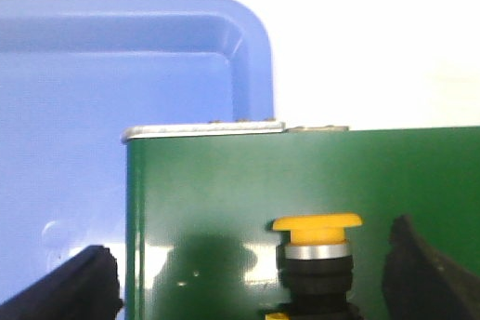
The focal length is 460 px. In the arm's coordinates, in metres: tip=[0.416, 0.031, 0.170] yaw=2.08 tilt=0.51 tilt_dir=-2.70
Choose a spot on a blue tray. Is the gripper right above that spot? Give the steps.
Blue tray: pixel (58, 73)
Going straight down, the gripper lands at: (238, 272)
Gap right in the image ≈ -0.111 m
Gap up in the image ≈ 0.111 m
Image right, in the arm's axes = (cos(yaw), sin(yaw)) = (cos(2.08), sin(2.08)) = (-0.487, 0.873)
Image up, in the arm's axes = (-sin(yaw), cos(yaw)) = (-0.873, -0.487)
Move = gap right · image right + gap up · image up = -0.111 · (-0.487, 0.873) + 0.111 · (-0.873, -0.487) = (-0.043, -0.151) m
New position = tip + move = (0.416, 0.031) + (-0.043, -0.151) = (0.373, -0.120) m
Length of the move = √((-0.043)² + (-0.151)²) = 0.157 m
Lined up (within 0.02 m)? 0.157 ≥ 0.02, so no
